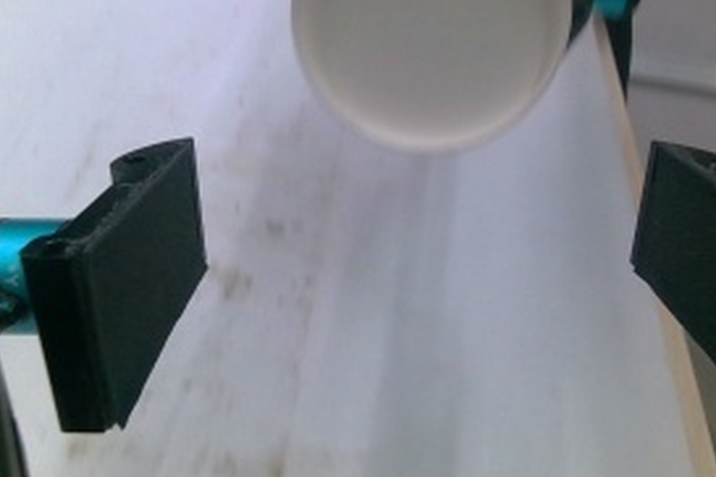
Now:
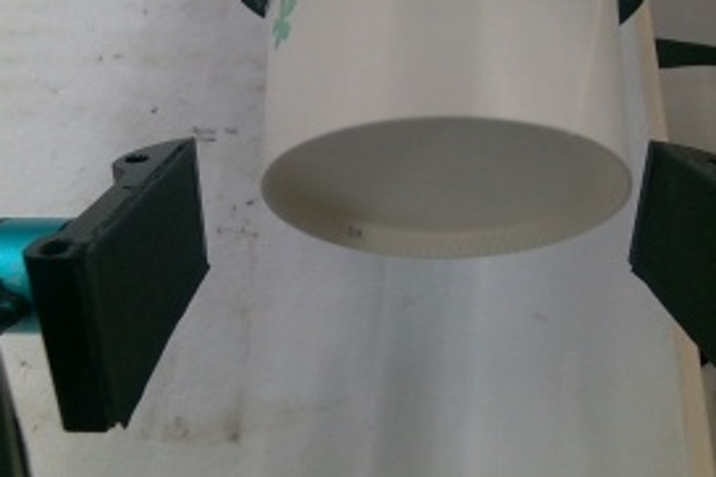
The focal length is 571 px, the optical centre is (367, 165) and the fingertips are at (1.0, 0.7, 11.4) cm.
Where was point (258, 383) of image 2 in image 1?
[303, 429]
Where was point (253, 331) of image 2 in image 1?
[301, 384]
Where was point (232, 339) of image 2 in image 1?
[282, 390]
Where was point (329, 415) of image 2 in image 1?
[364, 464]
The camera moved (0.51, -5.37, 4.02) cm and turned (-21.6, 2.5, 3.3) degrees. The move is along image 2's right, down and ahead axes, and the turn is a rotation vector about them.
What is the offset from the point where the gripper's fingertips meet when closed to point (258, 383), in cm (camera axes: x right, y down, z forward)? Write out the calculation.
Match in image 1: (303, 429)
Lens distortion: small
Without the rotation = (303, 429) rotated by (21.6, -2.5, -3.3) degrees = (293, 201)
Parallax in y = 201 - 383 = -182 px
Pixels from centre = 201 - 165 = 36 px
Depth = (focal length × move down - pixels from centre × move ahead) / parallax = (571 × (-5.37) - 36 × 4.02) / (-182) = (-3066.27 - 144.72) / (-182) = -3210.99 / (-182) = 17.6 cm
Right of the camera = (x - centre x) × depth / focal length = (258 - 367) × 17.6 / 571 = -3.4 cm
Down from the camera = (y - centre y) × depth / focal length = (383 - 165) × 17.6 / 571 = 6.7 cm
From the fingertips = (right, down, depth) - fingertips = (-3.4, 6.7, 17.6) - (1.0, 0.7, 11.4) = (-4.4, 6.0, 6.2) cm
Between the fingers? no
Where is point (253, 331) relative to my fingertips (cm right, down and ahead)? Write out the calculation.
Match in image 1: (301, 384)
Lens distortion: small
Without the rotation = (301, 384) rotated by (21.6, -2.5, -3.3) degrees = (287, 163)
Parallax in y = 163 - 331 = -168 px
Pixels from centre = 163 - 165 = -2 px
Depth = (focal length × move down - pixels from centre × move ahead) / parallax = (571 × (-5.37) - (-2) × 4.02) / (-168) = (-3066.27 - (-8.04)) / (-168) = -3058.23 / (-168) = 18.2 cm
Right of the camera = (x - centre x) × depth / focal length = (253 - 367) × 18.2 / 571 = -3.6 cm
Down from the camera = (y - centre y) × depth / focal length = (331 - 165) × 18.2 / 571 = 5.3 cm
From the fingertips = (right, down, depth) - fingertips = (-3.6, 5.3, 18.2) - (1.0, 0.7, 11.4) = (-4.6, 4.6, 6.8) cm
Between the fingers? no
